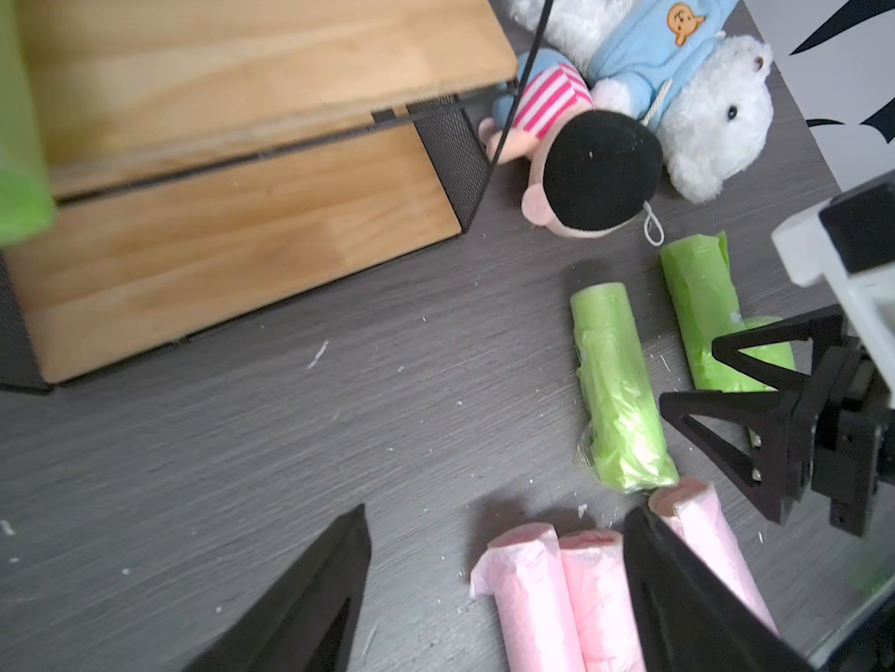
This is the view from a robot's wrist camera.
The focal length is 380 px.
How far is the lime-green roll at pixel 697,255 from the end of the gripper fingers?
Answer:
13.2in
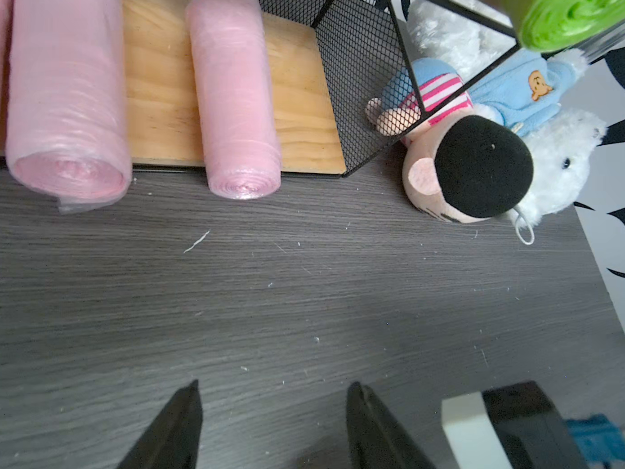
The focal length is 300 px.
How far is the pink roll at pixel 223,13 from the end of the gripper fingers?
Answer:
8.4in
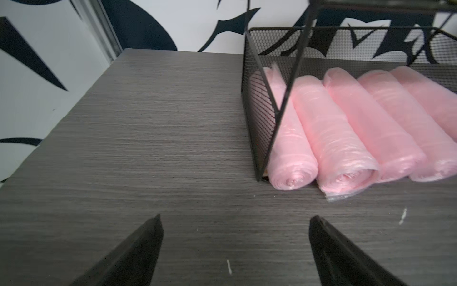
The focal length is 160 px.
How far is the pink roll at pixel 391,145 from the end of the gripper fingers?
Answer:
6.5in
